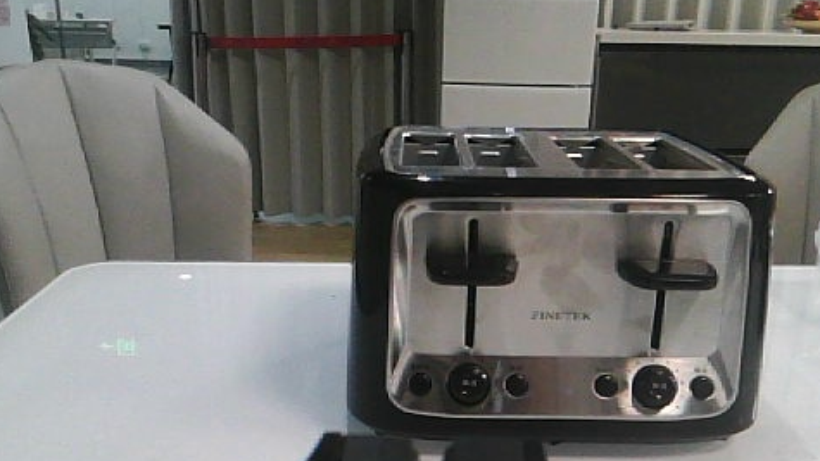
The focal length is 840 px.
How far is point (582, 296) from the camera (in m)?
0.516
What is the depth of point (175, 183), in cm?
165.9
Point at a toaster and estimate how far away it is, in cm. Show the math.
Location: (563, 284)
Edge pixels: (354, 279), (765, 290)
Apparent span = √((765 - 354)² + (290 - 279)²) = 411 px
Physical span ≈ 25.0 cm
Depth = focal length · physical span / apparent span = 840 · 25.0 / 411 = 51.1 cm
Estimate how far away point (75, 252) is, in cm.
155.6
